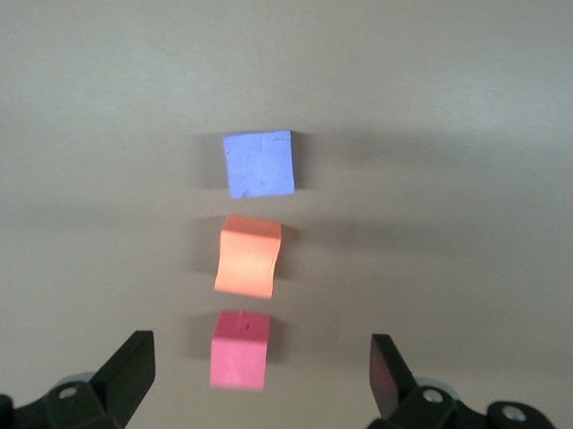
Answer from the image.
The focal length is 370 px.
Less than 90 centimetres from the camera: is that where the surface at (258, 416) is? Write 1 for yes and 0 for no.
1

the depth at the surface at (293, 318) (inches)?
17.6 inches

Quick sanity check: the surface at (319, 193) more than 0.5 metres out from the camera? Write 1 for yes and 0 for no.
0

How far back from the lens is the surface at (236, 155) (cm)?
33.7 centimetres

